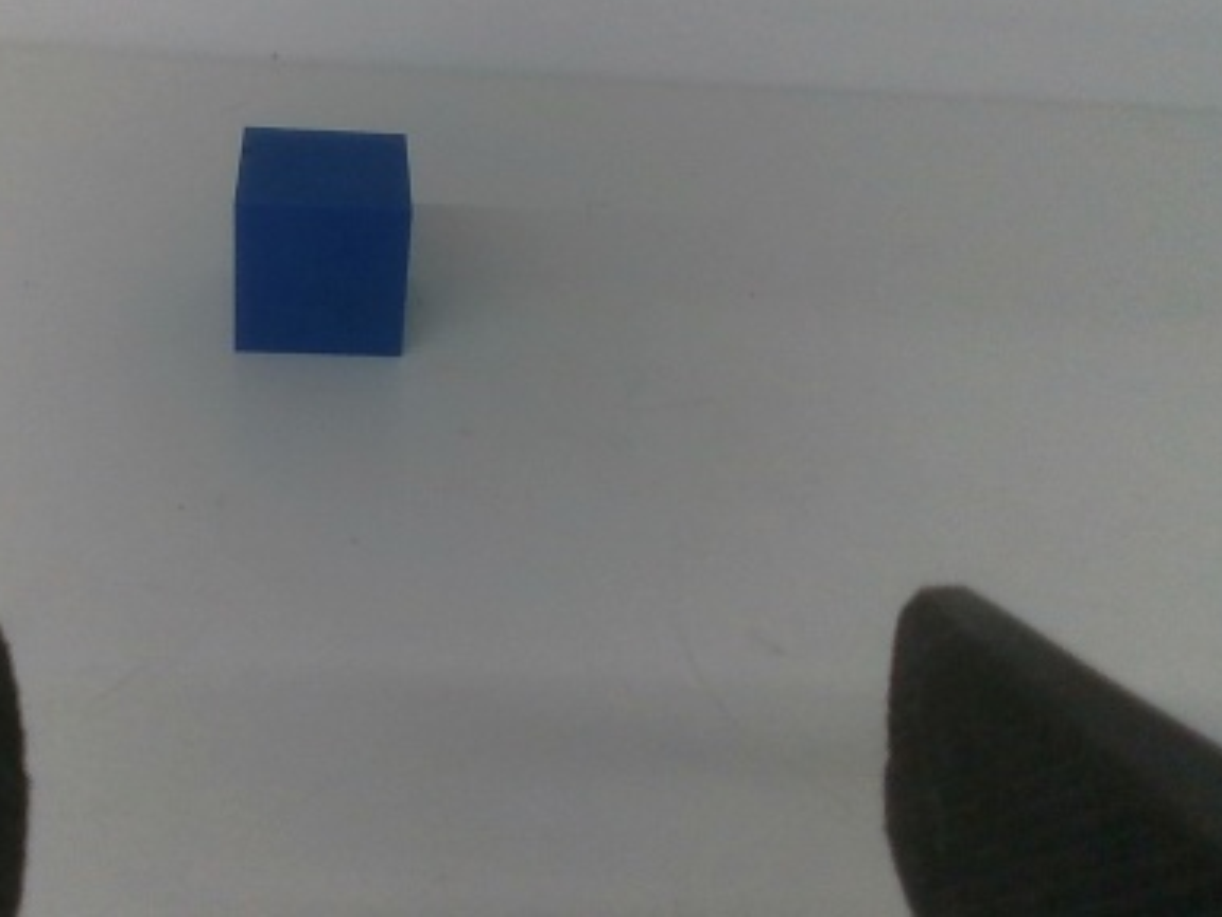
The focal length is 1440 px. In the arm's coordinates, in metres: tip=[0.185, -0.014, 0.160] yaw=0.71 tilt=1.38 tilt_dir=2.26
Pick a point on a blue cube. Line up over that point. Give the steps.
Blue cube: pixel (323, 243)
Going straight down, the gripper lands: below the image
Error right in the image ~ -0.022 m
Error up in the image ~ 0.281 m
Image right, in the arm's axes = (cos(yaw), sin(yaw)) = (cos(0.71), sin(0.71)) = (0.758, 0.652)
Image up, in the arm's axes = (-sin(yaw), cos(yaw)) = (-0.652, 0.758)
Move = error right * image right + error up * image up = -0.022 * (0.758, 0.652) + 0.281 * (-0.652, 0.758) = (-0.200, 0.199) m
New position = tip + move = (0.185, -0.014) + (-0.200, 0.199) = (-0.015, 0.185) m
Distance to move = sqrt((-0.200)**2 + 0.199**2) = 0.282 m
Lined up before the move (within 0.02 m)? 0.282 >= 0.02, so no
